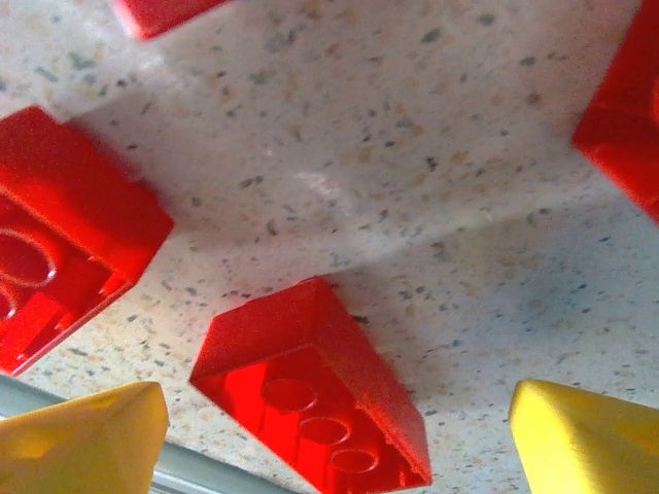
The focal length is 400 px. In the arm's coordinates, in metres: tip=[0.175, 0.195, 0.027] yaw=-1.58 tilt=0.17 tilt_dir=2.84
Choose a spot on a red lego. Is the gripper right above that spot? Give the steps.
Red lego: pixel (286, 362)
Spot straight below the gripper: (337, 400)
Offset right in the picture ≈ -0.011 m
Offset up in the picture ≈ 0.016 m
Picture right, in the arm's axes = (cos(yaw), sin(yaw)) = (cos(-1.58), sin(-1.58)) = (-0.009, -1.000)
Picture up, in the arm's axes = (-sin(yaw), cos(yaw)) = (1.000, -0.009)
Move = offset right × picture right + offset up × picture up = -0.011 × (-0.009, -1.000) + 0.016 × (1.000, -0.009) = (0.016, 0.011) m
New position = tip + move = (0.175, 0.195) + (0.016, 0.011) = (0.191, 0.206) m
Distance to move = √(0.016² + 0.011²) = 0.019 m
Lined up (within 0.02 m)? 0.019 < 0.02, so yes
